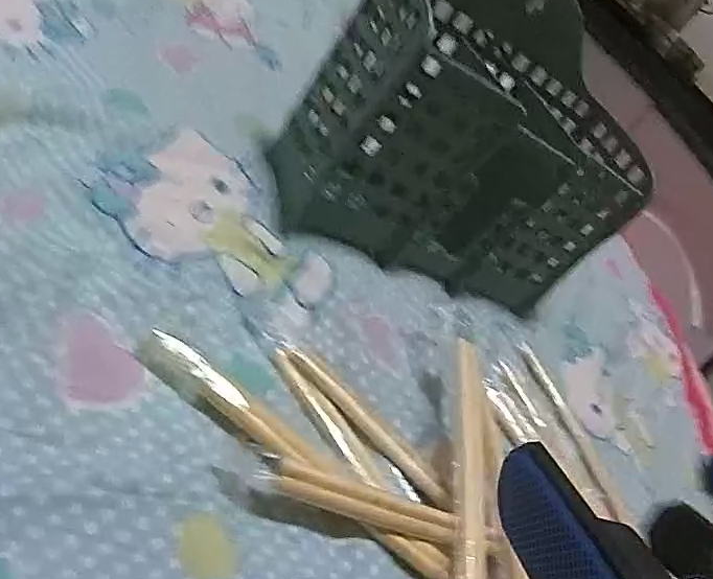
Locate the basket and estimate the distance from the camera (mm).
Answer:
(457, 143), 281 mm

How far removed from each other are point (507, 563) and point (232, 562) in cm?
11.1

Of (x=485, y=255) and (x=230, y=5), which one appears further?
(x=230, y=5)

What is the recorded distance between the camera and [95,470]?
161mm

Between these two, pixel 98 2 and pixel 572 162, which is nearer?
pixel 572 162

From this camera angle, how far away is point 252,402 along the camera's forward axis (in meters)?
0.202

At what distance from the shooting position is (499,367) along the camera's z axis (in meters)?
0.332

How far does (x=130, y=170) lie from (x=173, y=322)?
0.077 meters

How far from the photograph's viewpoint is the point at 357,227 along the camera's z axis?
0.308 metres

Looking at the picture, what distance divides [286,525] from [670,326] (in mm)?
500

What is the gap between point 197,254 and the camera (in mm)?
243

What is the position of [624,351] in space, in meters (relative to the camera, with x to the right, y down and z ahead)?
(0.209, 0.047, 0.466)

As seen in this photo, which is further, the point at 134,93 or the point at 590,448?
the point at 590,448

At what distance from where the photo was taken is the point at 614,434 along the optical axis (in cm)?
37.1

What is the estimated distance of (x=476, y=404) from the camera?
0.849ft

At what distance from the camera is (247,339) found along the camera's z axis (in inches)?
9.11

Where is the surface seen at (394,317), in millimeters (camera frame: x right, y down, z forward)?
(18, 13, 297)

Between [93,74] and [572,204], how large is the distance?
250 mm
